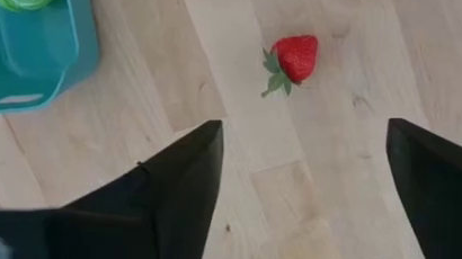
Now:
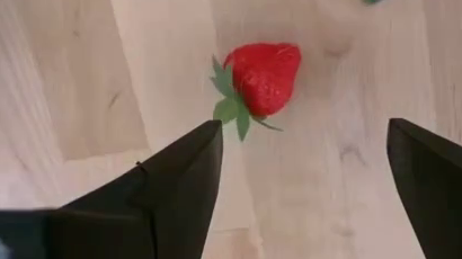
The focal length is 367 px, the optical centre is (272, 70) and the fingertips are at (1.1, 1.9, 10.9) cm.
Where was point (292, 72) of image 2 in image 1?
[313, 51]
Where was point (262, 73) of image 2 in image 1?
[295, 54]
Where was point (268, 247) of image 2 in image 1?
[314, 172]
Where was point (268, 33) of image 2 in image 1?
[295, 28]
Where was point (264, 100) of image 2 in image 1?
[298, 71]
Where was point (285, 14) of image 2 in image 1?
[304, 15]
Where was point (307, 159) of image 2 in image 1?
[331, 107]
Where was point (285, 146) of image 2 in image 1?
[316, 99]
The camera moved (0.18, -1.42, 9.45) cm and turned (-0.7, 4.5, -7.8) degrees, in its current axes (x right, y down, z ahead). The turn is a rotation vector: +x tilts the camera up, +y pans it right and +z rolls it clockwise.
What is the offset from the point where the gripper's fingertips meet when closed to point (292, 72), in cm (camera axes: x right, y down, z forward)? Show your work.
Match in image 1: (313, 51)
Lens distortion: small
With the camera's turn undone = (313, 51) rotated by (0.7, -4.5, 7.8) degrees = (287, 50)
Shift in y = 50 − 72 = -22 px
Pixels from centre = 50 − 70 = -20 px
Depth = (focal length × move down − pixels from centre × move ahead) ÷ shift = (367 × (-1.42) − (-20) × 9.45) ÷ (-22) = (-521.14 − (-189)) ÷ (-22) = -332.14 ÷ (-22) = 15.1 cm
Right of the camera = (x − centre x) × depth ÷ focal length = (292 − 272) × 15.1 ÷ 367 = 0.8 cm
Down from the camera = (y − centre y) × depth ÷ focal length = (72 − 70) × 15.1 ÷ 367 = 0.1 cm
From the fingertips = (right, down, depth) − fingertips = (0.8, 0.1, 15.1) − (1.1, 1.9, 10.9) = (-0.3, -1.8, 4.2) cm
Between the fingers? no
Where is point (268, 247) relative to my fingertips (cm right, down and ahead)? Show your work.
Match in image 1: (314, 172)
Lens distortion: small
With the camera's turn undone = (314, 172) rotated by (0.7, -4.5, 7.8) degrees = (271, 170)
Shift in y = 170 − 247 = -77 px
Pixels from centre = 170 − 70 = 100 px
Depth = (focal length × move down − pixels from centre × move ahead) ÷ shift = (367 × (-1.42) − 100 × 9.45) ÷ (-77) = (-521.14 − 945) ÷ (-77) = -1466.14 ÷ (-77) = 19.0 cm
Right of the camera = (x − centre x) × depth ÷ focal length = (268 − 272) × 19.0 ÷ 367 = -0.2 cm
Down from the camera = (y − centre y) × depth ÷ focal length = (247 − 70) × 19.0 ÷ 367 = 9.2 cm
From the fingertips = (right, down, depth) − fingertips = (-0.2, 9.2, 19.0) − (1.1, 1.9, 10.9) = (-1.3, 7.3, 8.1) cm
Between the fingers? no
